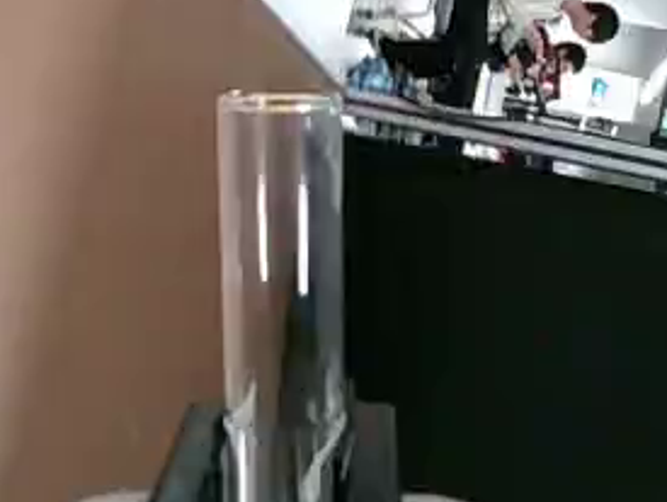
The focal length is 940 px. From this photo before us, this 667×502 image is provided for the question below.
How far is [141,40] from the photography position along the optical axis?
2.233 feet

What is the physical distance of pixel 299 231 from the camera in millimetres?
140

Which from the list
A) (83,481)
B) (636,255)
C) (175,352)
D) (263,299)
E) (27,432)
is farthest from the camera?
(636,255)

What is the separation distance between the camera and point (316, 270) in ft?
0.466

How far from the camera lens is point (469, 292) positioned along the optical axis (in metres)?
1.378

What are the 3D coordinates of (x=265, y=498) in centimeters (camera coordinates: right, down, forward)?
(-1.0, 3.7, 14.7)

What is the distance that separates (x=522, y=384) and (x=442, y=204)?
0.280 meters

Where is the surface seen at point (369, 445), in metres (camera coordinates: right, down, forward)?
(0.005, 0.027, 0.137)

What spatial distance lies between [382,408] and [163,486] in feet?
0.126

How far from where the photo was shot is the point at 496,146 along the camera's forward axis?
1357mm

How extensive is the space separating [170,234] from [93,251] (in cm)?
15.2

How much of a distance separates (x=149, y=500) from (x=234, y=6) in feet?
2.552

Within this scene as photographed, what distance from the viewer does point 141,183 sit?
29.44 inches

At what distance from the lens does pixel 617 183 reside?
1.338m

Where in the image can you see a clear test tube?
[284, 357]

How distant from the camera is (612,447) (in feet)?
4.329

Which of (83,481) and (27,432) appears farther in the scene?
(83,481)

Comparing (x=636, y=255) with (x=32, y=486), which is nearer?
(x=32, y=486)
